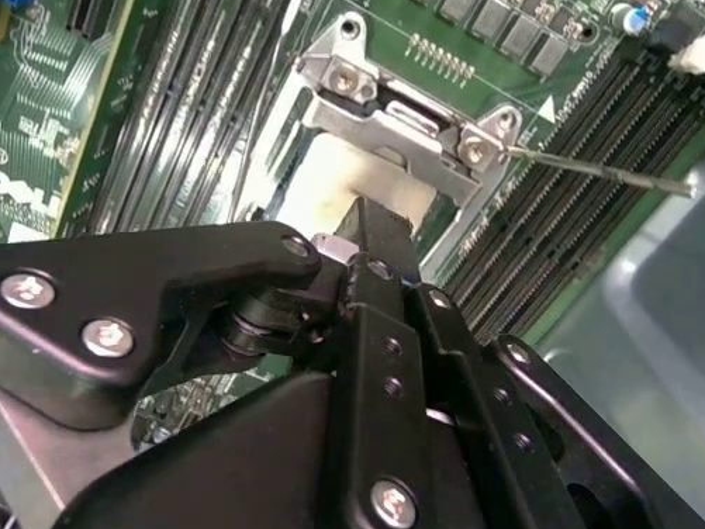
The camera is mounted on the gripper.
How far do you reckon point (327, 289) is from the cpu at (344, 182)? about 65 mm
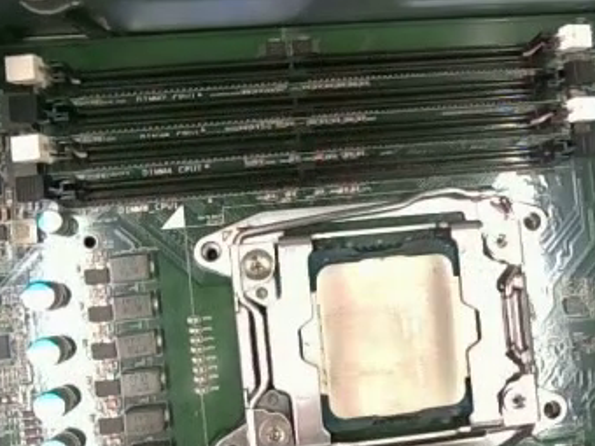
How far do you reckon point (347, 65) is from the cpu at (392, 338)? about 80 mm
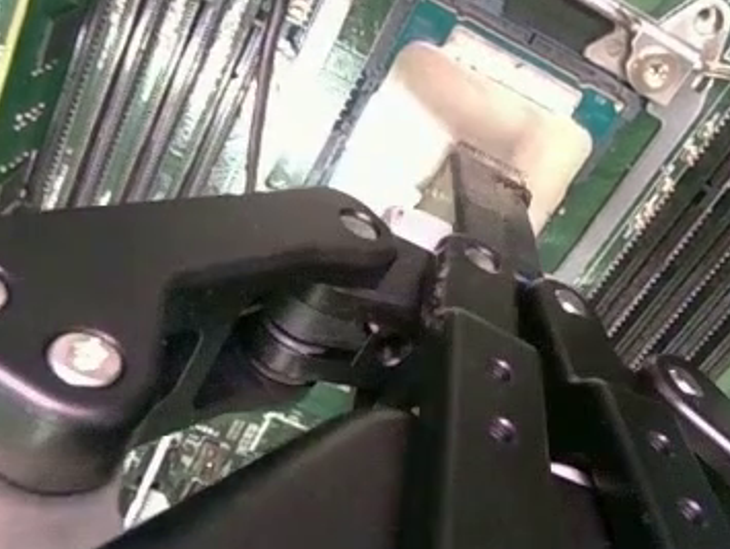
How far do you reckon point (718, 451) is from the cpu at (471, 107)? about 79 mm
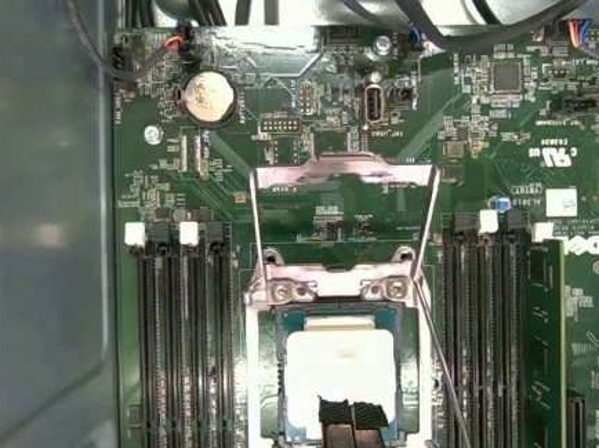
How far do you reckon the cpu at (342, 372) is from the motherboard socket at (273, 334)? about 32 mm
